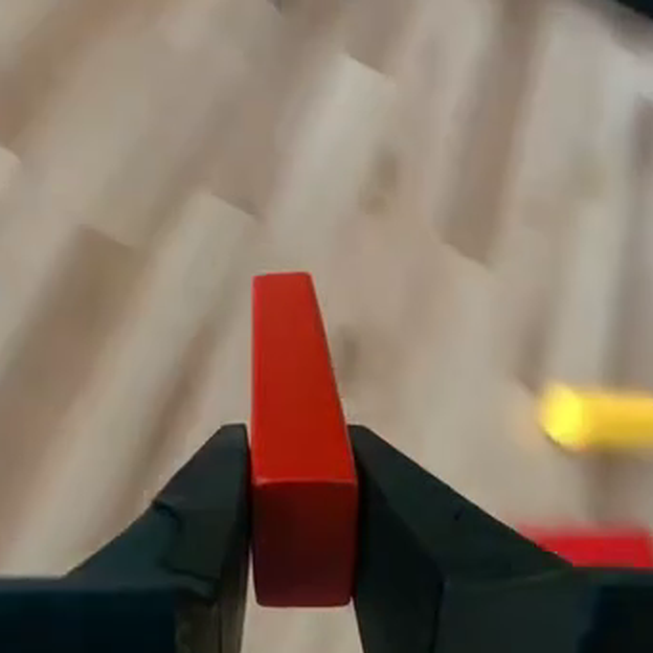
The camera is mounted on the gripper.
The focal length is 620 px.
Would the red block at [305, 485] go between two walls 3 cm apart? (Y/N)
Y
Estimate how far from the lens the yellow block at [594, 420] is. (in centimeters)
~32.4 cm
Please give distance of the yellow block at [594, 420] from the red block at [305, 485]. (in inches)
~11.7 in
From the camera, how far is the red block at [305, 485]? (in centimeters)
~8.5 cm
